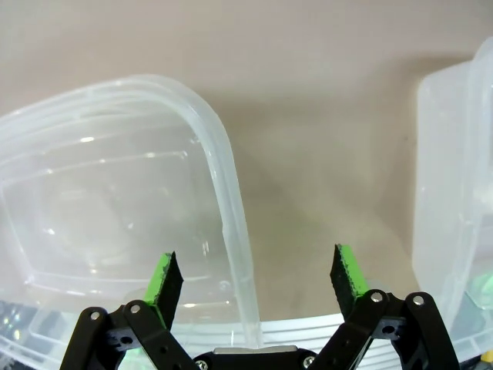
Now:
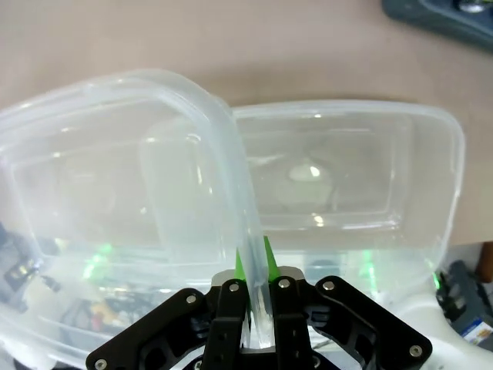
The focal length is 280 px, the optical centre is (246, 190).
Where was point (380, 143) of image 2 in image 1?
out of view
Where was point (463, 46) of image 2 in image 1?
out of view
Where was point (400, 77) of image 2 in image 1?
out of view
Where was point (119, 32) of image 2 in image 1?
out of view
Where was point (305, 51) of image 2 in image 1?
out of view
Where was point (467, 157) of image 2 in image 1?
out of view
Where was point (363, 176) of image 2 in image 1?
out of view
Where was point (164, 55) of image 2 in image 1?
out of view
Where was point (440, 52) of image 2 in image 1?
out of view
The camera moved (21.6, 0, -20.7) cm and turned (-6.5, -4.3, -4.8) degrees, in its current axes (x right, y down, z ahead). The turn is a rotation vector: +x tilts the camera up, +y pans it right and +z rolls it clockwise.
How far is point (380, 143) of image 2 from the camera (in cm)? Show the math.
Same point in image 1: out of view, so can't triangulate
Depth by eye ≈ 31.6 cm
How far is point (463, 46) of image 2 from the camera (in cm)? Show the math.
Same point in image 1: out of view, so can't triangulate
Depth by eye ≈ 23.8 cm
